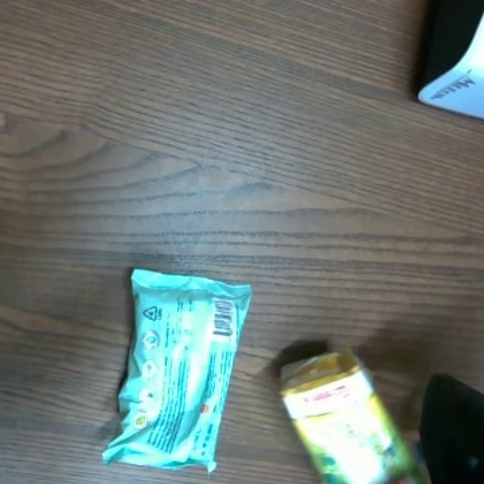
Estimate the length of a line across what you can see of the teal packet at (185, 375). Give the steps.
Real size ≈ 6.7 cm
Edges: (128, 366), (229, 382)
Size in pixels = √((229 − 128)² + (382 − 366)²) = 102 px
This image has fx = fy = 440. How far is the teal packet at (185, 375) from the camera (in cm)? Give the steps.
Distance = focal length × real size / size in pixels = 440 × 6.7 / 102 = 28.9 cm
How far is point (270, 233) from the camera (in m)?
0.319
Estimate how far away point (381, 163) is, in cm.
33.4
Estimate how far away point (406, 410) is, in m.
0.346
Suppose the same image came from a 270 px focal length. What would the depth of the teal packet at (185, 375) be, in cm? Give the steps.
Distance = focal length × real size / size in pixels = 270 × 6.7 / 102 = 17.7 cm
